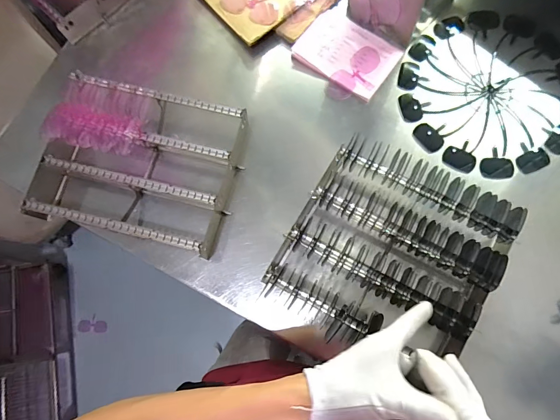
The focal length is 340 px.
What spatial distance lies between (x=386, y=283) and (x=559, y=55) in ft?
1.868

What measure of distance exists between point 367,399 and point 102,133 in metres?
0.567

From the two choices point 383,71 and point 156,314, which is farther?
point 156,314

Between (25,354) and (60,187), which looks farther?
(25,354)

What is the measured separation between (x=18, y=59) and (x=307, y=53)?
2.459ft

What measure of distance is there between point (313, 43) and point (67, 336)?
1.398m

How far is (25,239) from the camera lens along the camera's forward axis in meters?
1.202

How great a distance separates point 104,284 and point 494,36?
1523 mm

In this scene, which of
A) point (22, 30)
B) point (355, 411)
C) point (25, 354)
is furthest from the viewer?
point (25, 354)

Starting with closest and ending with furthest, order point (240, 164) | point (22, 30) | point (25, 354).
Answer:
point (240, 164), point (22, 30), point (25, 354)

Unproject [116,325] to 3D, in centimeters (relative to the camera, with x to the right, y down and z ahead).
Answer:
(-67.7, 49.2, 143.3)

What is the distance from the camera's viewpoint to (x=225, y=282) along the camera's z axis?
0.572 m

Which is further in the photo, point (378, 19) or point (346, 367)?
point (378, 19)

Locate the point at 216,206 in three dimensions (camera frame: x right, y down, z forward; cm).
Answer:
(-10.1, -0.3, 56.1)

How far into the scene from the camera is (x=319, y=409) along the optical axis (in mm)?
272

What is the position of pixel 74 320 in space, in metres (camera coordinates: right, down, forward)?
(-0.823, 0.456, 1.393)

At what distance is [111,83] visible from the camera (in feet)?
2.078

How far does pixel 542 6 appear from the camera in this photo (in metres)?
0.607

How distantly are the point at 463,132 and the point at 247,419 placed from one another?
1.915 ft

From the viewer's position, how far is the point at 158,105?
630mm

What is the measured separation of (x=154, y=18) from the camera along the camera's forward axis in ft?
2.526

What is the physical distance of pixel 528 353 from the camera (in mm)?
1079

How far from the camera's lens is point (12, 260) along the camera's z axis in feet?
4.058
